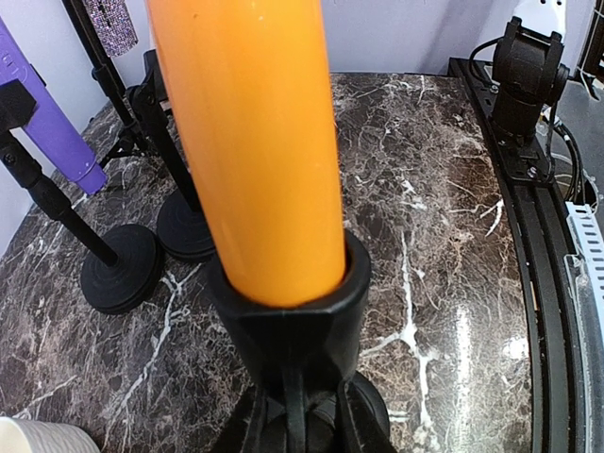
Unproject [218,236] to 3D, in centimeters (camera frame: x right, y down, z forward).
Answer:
(-1.5, 0.2, 6.5)

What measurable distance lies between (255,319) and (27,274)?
18.27 inches

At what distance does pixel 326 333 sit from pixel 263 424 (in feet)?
0.09

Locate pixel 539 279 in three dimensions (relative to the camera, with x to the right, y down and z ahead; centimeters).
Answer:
(23.2, 4.9, 24.3)

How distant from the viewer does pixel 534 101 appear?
0.926ft

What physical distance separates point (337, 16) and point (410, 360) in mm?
524

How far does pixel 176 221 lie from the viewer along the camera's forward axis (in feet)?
1.08

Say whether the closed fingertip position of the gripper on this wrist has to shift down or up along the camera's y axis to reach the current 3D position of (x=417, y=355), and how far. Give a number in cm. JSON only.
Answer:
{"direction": "down", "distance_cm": 4.7}

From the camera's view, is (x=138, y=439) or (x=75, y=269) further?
(x=75, y=269)

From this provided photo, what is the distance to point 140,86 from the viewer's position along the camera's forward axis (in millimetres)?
218

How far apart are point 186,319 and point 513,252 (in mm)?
320

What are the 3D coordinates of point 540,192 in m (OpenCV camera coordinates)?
(0.282, -0.040, 0.296)

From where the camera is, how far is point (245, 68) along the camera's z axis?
0.04 meters

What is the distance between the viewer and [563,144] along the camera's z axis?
12.58 inches

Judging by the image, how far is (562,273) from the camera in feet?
0.79

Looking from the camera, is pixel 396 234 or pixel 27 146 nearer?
pixel 396 234

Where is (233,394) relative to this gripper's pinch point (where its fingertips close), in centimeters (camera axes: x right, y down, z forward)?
(-5.2, 8.1, 14.4)

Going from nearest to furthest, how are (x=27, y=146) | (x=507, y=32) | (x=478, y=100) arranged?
(x=507, y=32), (x=478, y=100), (x=27, y=146)

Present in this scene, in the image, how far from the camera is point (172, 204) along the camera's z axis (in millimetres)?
347

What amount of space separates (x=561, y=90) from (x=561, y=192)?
0.396ft

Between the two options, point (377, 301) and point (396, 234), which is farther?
point (396, 234)

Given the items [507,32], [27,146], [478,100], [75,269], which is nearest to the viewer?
[507,32]

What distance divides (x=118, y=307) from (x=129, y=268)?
42 millimetres

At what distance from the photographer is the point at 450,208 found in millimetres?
307

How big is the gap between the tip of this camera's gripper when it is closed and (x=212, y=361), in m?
0.19

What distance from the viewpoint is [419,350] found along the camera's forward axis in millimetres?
234

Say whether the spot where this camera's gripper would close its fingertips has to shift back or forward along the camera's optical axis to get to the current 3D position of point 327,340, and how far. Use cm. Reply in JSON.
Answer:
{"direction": "back", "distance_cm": 2.4}
